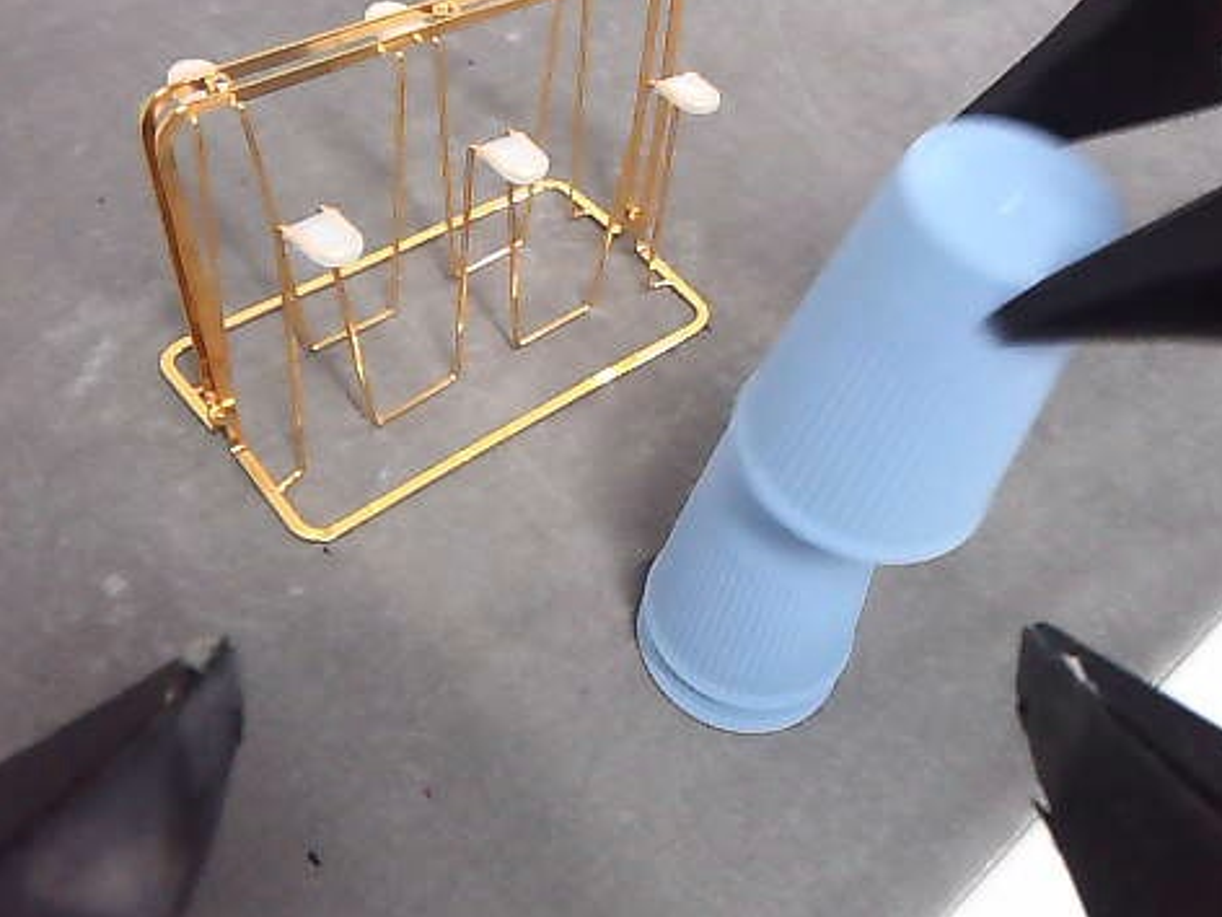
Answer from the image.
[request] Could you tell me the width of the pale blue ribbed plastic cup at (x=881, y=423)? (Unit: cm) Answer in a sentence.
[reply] Width-wise, the pale blue ribbed plastic cup at (x=881, y=423) comes in at 7.3 cm.
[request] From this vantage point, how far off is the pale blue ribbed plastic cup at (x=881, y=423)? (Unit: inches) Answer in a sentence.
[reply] The pale blue ribbed plastic cup at (x=881, y=423) appears at a camera distance of 12.0 in.
